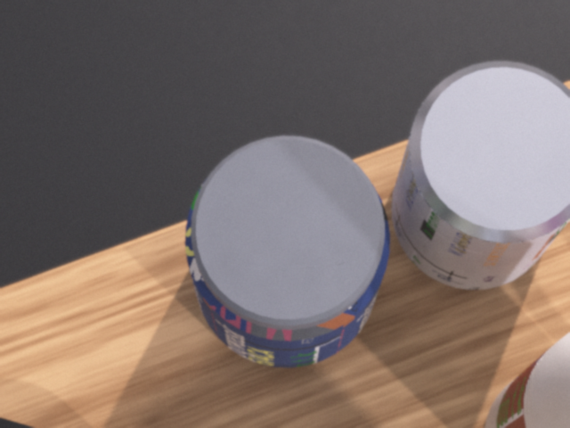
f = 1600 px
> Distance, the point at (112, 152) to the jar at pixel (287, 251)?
Straight line: 82 cm.
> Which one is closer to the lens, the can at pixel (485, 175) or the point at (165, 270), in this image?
I'd say the can at pixel (485, 175).
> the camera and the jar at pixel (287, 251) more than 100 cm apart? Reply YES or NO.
NO
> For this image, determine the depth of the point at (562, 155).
Approximately 62 cm.
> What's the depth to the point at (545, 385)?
Roughly 57 cm.
